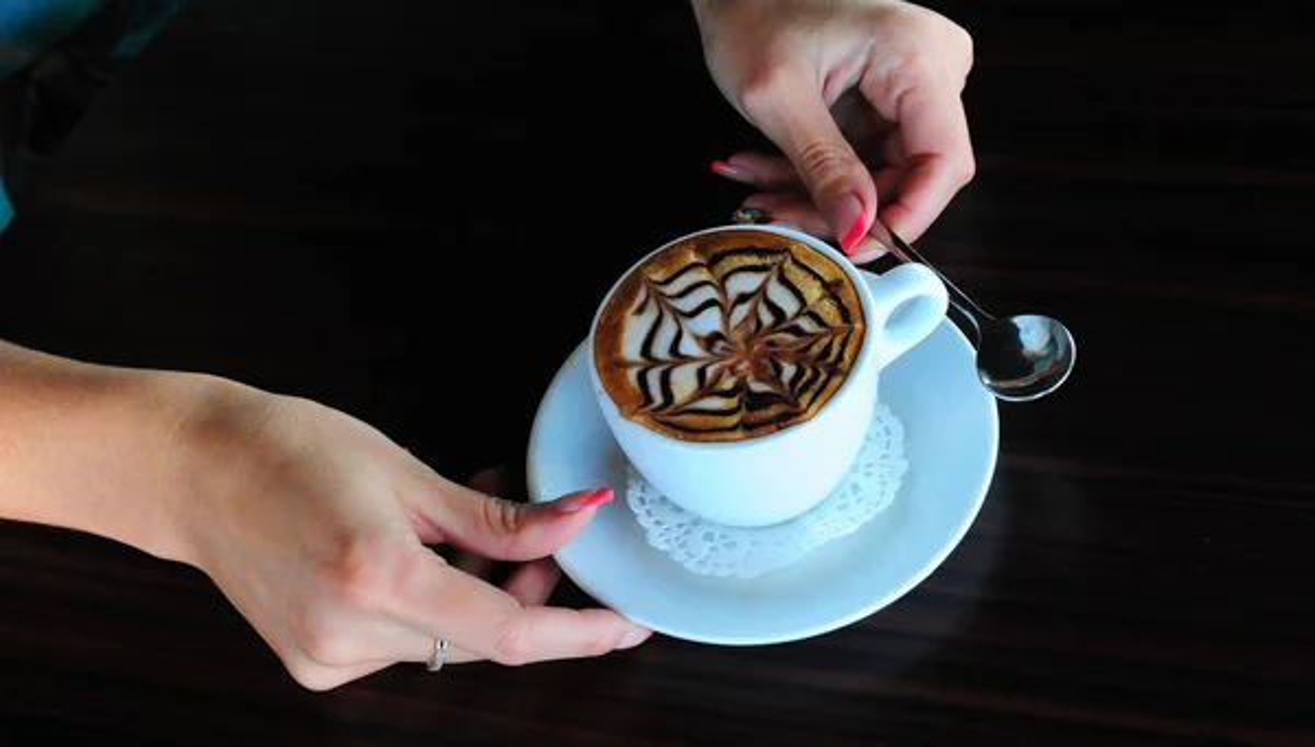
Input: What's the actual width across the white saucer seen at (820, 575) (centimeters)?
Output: 14.4 cm
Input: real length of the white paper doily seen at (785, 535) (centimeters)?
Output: 8.6 cm
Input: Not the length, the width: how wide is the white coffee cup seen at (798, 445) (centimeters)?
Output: 9.4 cm
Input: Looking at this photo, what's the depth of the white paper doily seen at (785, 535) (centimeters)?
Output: 66.0 cm
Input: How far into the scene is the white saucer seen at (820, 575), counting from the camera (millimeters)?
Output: 643 mm
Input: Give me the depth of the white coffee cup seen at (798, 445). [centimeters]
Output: 62.2 cm
